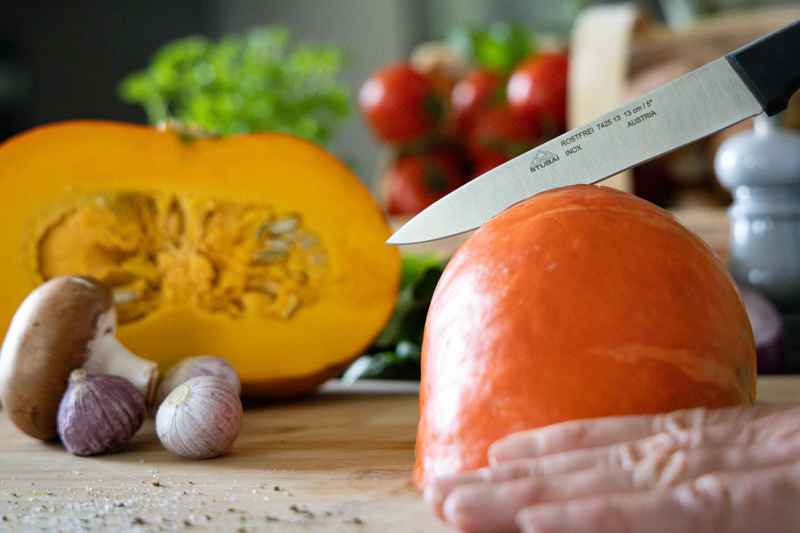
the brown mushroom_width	5 cm
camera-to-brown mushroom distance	45 cm
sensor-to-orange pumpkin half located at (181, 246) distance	52 cm
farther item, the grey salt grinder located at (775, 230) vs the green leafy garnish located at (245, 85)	The green leafy garnish
